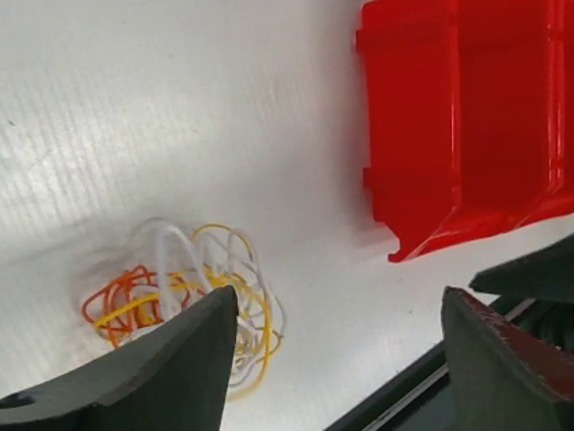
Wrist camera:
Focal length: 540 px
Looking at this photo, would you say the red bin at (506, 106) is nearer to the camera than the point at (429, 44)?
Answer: no
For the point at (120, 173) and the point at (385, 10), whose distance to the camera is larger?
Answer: point at (385, 10)
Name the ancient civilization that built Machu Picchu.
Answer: Machu Picchu was built by the Inca civilization.
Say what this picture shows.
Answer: A gripper is held over a pale surface with a tangle of colorful bands and a red plastic bin on it.
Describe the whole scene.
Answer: A light-colored surface holds a loose pile of orange, yellow and white bands at the lower left and a red plastic bin at the upper right. Dark gripper fingers reach in from the bottom of the view. Some dark objects are visible near the lower right corner.
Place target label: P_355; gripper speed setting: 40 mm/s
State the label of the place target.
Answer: P_355
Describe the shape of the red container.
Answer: Roughly rectangular and open
